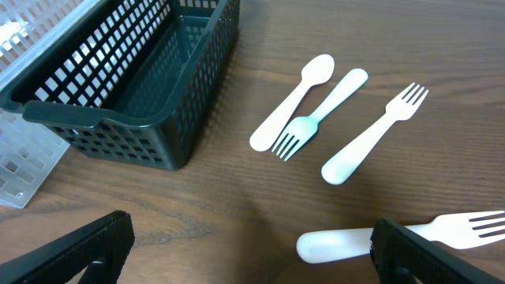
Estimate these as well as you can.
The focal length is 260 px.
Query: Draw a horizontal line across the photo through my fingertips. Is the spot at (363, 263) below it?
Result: yes
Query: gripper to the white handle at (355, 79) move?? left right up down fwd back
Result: right: 12 cm; up: 1 cm; forward: 23 cm
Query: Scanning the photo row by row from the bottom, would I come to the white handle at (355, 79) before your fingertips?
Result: no
